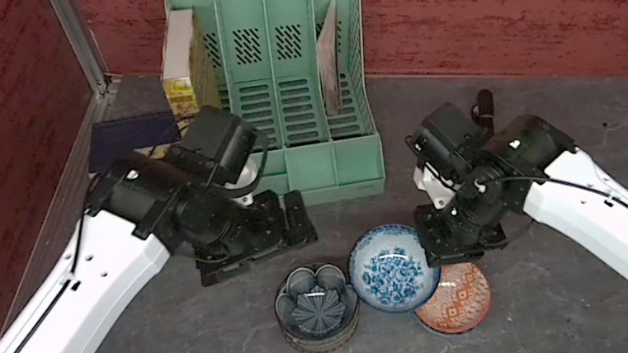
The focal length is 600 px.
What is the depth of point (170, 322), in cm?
90.9
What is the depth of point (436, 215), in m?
0.694
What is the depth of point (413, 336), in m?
0.896
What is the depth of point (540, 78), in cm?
124.6
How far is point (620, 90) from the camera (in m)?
1.222
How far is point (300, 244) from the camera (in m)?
0.635
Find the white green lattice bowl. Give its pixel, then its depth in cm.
(324, 347), 80.9 cm
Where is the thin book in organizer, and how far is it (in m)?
(332, 67), 1.125 m
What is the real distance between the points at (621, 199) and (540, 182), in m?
0.068
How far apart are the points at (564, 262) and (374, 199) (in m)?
0.332
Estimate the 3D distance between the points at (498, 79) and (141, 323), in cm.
81.5
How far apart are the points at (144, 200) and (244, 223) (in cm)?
15.2
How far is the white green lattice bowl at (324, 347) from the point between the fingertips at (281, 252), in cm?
17.0
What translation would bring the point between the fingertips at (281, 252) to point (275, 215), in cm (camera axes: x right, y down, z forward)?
0.5, -5.8, -9.0
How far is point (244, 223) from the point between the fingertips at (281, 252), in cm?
13.0
